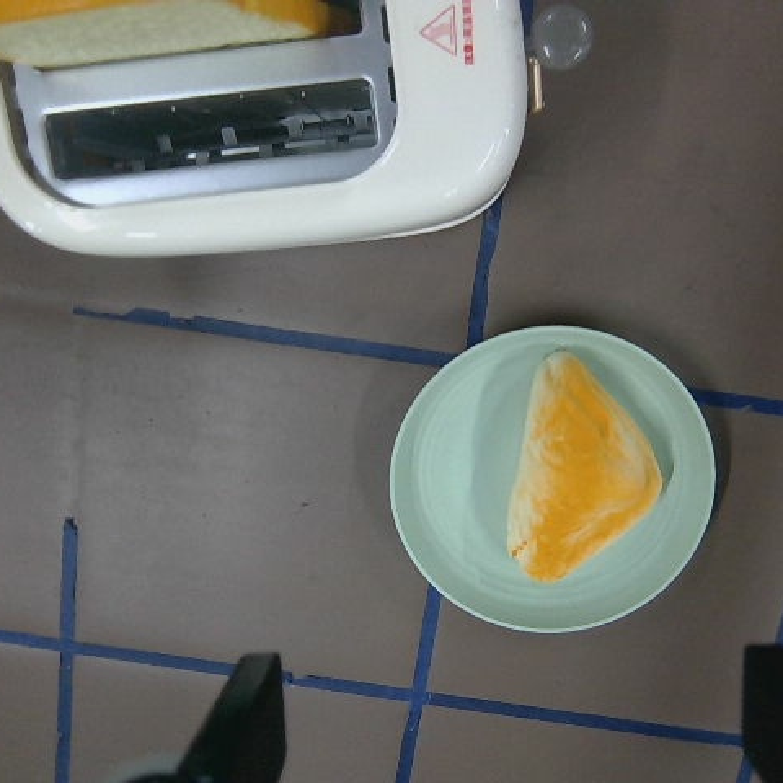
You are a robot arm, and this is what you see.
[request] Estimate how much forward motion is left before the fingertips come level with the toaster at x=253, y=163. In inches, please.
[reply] Approx. 5.9 inches.
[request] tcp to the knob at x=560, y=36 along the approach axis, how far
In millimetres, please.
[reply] Close to 157 millimetres.
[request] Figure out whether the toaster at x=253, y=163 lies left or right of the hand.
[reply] For the toaster at x=253, y=163, it's left.
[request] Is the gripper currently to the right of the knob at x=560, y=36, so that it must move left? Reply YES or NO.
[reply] NO
